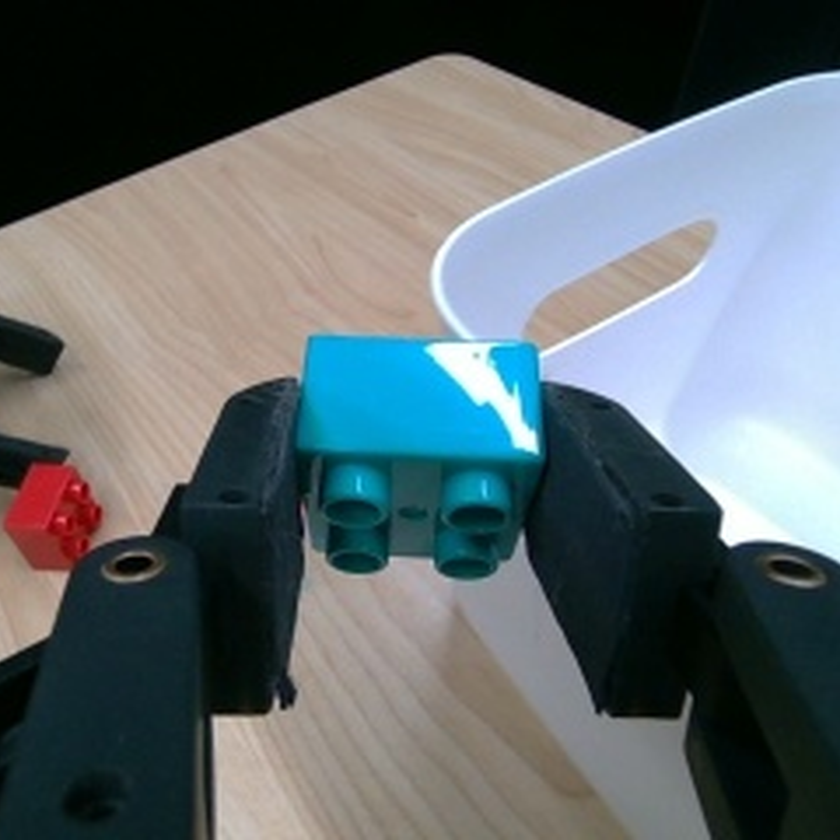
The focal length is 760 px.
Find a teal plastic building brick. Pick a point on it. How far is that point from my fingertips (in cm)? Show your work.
Where the fingertips would meet: at (415, 464), depth ≈ 11.2 cm
Teal plastic building brick: at (421, 407), depth ≈ 9.9 cm
Ahead = object depth − fingertip depth = 9.9 − 11.2 = -1.3 cm
Right of the fingertips ≈ 0.0 cm
Down from the fingertips ≈ -0.8 cm
Distance = √(ahead² + right² + down²) = √((-1.3)² + 0.0² + (-0.8)²) = 1.5 cm
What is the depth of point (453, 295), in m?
0.19
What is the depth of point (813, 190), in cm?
25.2
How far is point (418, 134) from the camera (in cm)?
53.7
